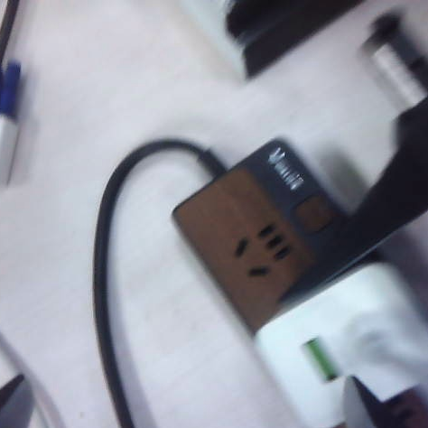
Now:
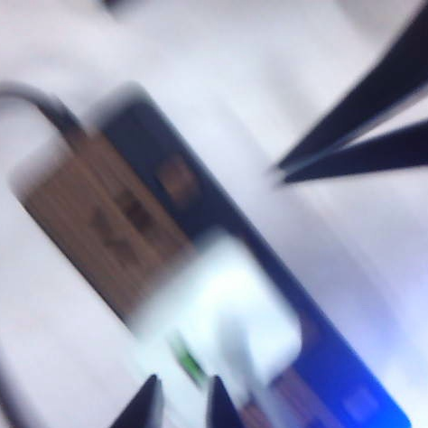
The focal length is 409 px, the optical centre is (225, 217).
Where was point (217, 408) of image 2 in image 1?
on the gripper
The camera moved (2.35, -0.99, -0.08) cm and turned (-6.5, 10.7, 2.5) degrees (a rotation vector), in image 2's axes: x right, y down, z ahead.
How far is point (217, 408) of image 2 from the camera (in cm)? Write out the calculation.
In image 1: it moves with the camera, so can't triangulate
Estimated depth ≈ 8.2 cm
